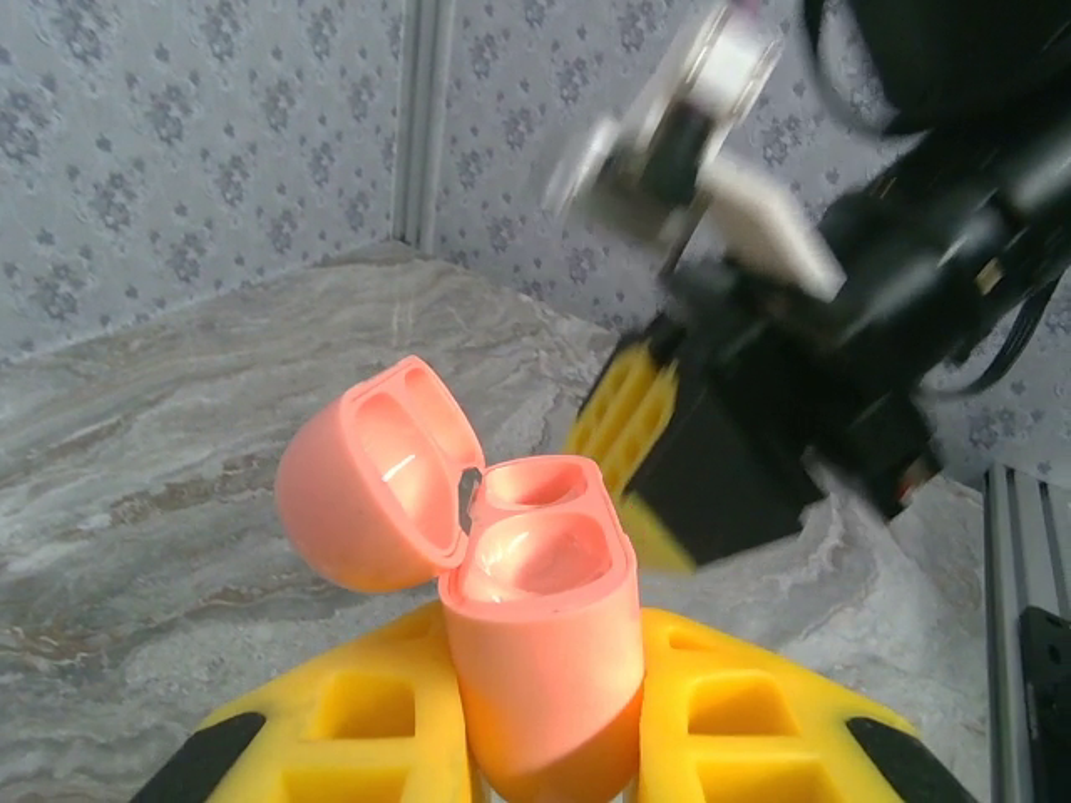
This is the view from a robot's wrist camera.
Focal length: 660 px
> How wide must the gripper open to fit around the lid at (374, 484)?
1.0 inches
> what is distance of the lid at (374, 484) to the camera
Its depth is about 2.5 inches.
